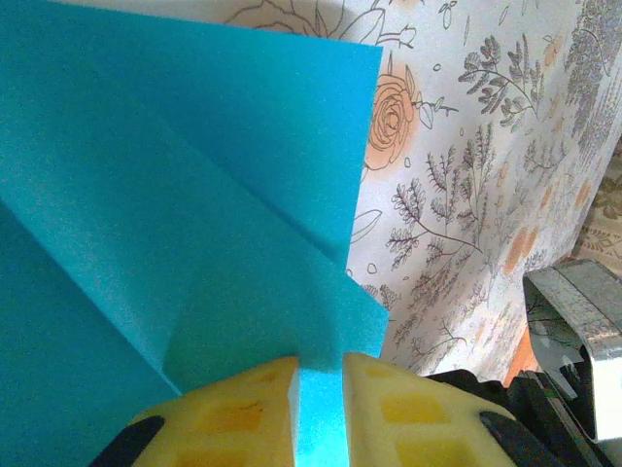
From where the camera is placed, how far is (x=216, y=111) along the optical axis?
68mm

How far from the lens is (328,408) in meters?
0.111

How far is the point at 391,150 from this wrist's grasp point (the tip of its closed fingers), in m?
0.066

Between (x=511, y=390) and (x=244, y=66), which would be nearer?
(x=244, y=66)

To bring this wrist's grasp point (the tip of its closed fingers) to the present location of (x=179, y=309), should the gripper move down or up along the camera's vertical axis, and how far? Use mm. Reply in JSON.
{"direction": "up", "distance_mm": 19}

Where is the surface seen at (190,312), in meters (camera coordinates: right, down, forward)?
(-0.025, 0.016, 0.076)

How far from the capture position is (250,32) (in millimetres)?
66

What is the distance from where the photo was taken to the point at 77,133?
0.180 feet

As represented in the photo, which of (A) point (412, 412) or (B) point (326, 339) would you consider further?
(B) point (326, 339)

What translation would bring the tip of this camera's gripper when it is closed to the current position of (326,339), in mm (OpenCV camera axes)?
(1, -6, 8)

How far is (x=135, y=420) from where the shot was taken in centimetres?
6.3

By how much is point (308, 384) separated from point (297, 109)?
0.233 ft

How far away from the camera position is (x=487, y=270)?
0.241 metres

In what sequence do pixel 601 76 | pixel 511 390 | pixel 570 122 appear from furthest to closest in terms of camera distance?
pixel 601 76 > pixel 570 122 > pixel 511 390

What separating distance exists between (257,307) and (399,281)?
79mm

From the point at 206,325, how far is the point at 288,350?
0.079 ft

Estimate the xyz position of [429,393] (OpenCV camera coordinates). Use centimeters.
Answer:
(2.1, 3.0, 7.0)

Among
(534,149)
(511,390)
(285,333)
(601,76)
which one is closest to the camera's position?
(285,333)

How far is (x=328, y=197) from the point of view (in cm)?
9.3

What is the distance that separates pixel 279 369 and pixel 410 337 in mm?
114

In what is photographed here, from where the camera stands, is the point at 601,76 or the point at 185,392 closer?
the point at 185,392

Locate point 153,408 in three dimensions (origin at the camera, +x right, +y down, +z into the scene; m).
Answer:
(-0.029, 0.031, 0.068)

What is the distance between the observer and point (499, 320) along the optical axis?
0.324 m

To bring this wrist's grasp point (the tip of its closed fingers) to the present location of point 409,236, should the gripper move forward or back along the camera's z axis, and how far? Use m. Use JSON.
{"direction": "forward", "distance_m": 0.048}

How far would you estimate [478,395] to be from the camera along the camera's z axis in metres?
0.159

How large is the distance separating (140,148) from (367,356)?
6.4 centimetres

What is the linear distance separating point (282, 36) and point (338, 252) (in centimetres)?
5.3
